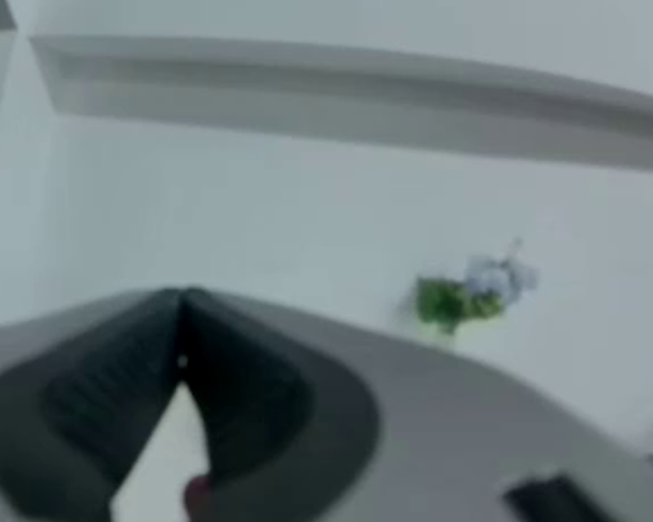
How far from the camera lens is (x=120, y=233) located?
678 mm

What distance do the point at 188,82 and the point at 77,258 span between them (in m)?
0.501

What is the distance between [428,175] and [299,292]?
14.40 inches

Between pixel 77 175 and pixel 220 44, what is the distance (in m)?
0.464

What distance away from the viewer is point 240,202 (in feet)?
2.321

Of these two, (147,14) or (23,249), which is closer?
(147,14)

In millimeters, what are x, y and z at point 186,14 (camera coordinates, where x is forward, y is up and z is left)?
(458, 428, 222)

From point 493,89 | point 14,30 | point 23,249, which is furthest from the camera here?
point 493,89

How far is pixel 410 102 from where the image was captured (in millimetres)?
724

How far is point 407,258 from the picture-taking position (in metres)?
0.792

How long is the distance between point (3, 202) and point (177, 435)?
63.2 cm

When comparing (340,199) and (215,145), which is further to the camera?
(340,199)

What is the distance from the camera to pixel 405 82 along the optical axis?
0.712 meters

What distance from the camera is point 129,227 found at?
67.8cm

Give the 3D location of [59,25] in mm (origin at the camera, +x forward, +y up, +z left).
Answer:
(409, 437, 501)

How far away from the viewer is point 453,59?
22.43 inches

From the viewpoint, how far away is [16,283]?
0.602 meters

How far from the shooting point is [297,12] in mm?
495

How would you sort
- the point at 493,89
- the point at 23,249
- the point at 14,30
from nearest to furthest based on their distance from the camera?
the point at 14,30, the point at 23,249, the point at 493,89

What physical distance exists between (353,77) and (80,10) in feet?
2.001

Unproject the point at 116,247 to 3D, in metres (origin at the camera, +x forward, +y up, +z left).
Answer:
(0.684, 0.003, 0.457)

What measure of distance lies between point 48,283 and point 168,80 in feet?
1.939

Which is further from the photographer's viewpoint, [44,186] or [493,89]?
[493,89]
